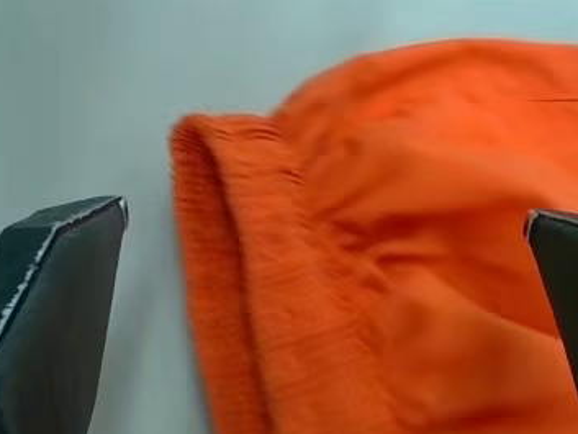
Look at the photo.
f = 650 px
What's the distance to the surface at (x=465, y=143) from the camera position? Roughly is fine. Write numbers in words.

Thirteen centimetres.

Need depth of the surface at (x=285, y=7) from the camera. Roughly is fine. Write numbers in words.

Eighteen centimetres.

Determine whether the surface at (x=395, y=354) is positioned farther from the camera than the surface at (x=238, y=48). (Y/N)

N.

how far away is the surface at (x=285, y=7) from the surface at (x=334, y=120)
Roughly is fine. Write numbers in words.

Six centimetres.

